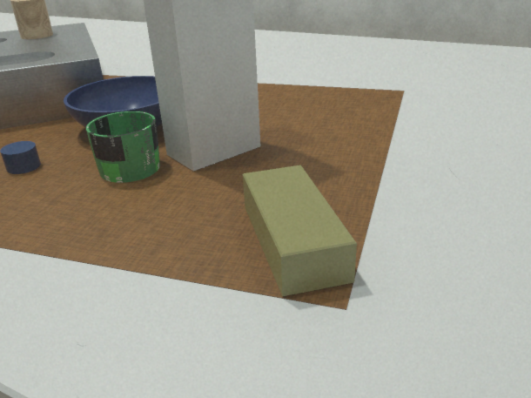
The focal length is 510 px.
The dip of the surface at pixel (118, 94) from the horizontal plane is 57 degrees.
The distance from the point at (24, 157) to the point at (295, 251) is 24 cm.
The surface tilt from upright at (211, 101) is 0 degrees.
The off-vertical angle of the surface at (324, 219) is 90 degrees.
